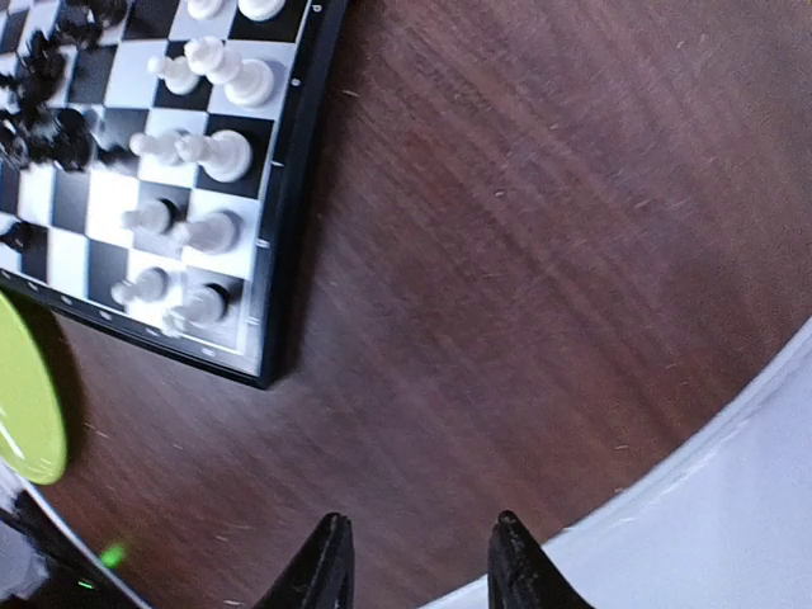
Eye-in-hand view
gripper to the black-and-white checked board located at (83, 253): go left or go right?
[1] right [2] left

[2] left

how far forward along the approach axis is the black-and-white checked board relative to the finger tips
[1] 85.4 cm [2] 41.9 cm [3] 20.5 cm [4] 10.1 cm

[4] 10.1 cm

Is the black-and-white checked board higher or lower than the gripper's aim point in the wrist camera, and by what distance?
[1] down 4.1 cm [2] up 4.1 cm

[2] up 4.1 cm

